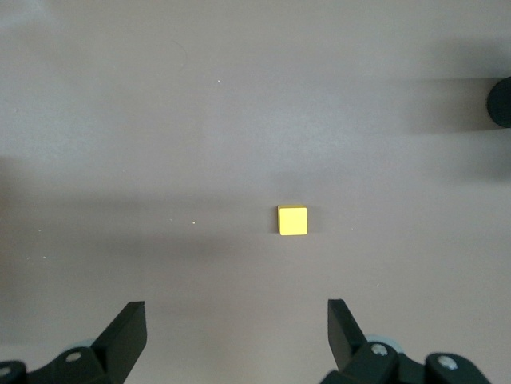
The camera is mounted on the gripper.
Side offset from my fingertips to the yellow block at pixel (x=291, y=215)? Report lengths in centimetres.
Right 8 centimetres.

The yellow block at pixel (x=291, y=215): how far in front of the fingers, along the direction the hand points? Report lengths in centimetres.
40 centimetres.

